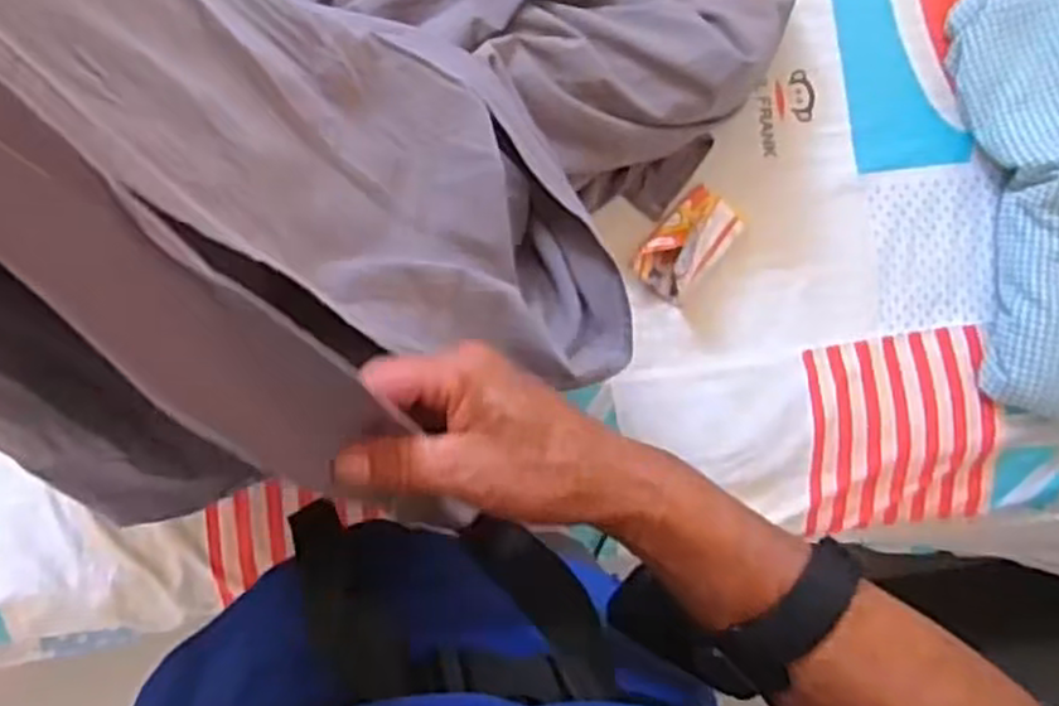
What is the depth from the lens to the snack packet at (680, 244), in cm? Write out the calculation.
Edge pixels: (725, 201), (644, 287)
Actual span parallel to the image plane ≈ 11.4 cm
Span in the image = √((725 - 644)² + (287 - 201)²) = 118 px
Focal length ≈ 920 px
Distance from the camera = focal length · actual span / span in the image = 920 · 11.4 / 118 = 88.9 cm
